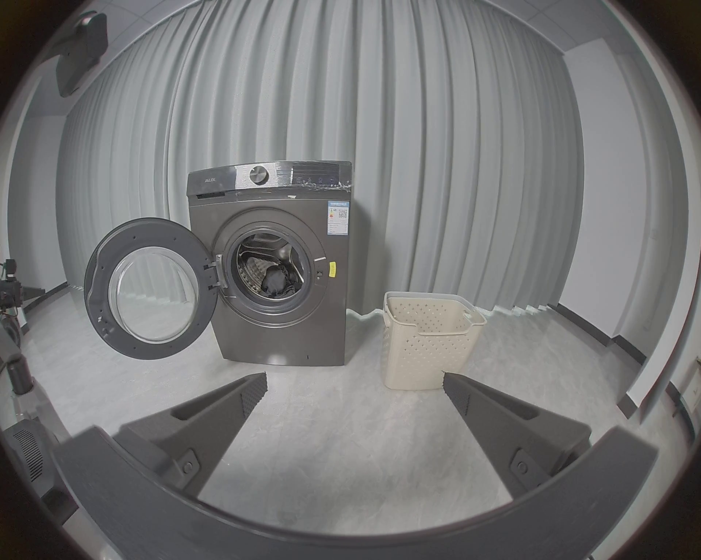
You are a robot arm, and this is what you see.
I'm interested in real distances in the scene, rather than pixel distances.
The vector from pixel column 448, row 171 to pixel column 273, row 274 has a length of 114.4cm.
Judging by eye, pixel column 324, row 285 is 68.9cm from the camera.
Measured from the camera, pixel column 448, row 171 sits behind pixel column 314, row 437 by 45.7cm.
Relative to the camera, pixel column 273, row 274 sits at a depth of 81.2cm.
